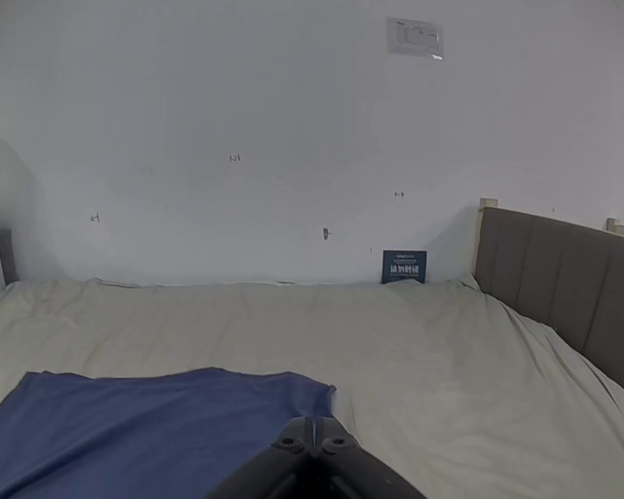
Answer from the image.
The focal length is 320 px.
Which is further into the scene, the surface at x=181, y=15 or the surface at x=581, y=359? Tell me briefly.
I'd go with the surface at x=181, y=15.
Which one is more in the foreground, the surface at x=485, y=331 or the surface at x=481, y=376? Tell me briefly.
The surface at x=481, y=376 sits closer.
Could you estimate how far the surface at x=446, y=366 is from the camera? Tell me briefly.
Somewhere near 57cm.
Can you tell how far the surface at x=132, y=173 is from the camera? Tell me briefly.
Approximately 116cm.
